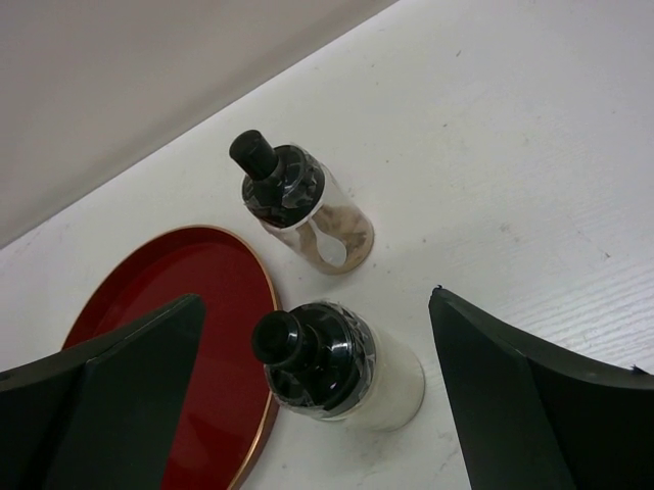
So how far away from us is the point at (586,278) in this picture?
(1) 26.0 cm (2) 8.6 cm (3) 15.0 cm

1

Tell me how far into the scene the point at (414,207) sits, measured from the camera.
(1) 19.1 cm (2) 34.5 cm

2

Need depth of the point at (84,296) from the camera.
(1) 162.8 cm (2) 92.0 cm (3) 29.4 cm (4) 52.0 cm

4

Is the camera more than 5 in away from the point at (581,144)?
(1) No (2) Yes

2

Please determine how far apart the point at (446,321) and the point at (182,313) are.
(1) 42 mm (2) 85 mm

2

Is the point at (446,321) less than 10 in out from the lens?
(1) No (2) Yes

2

